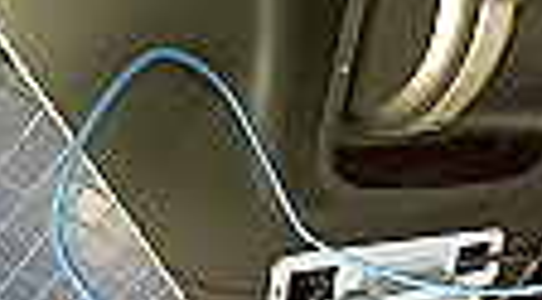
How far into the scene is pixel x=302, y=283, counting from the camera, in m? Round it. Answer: Approx. 0.31 metres.
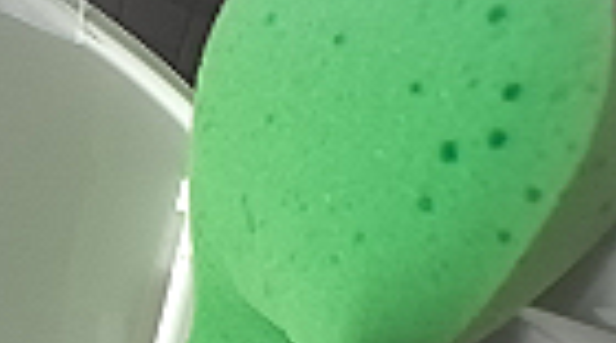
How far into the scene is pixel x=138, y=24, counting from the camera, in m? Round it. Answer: Approx. 0.45 metres.
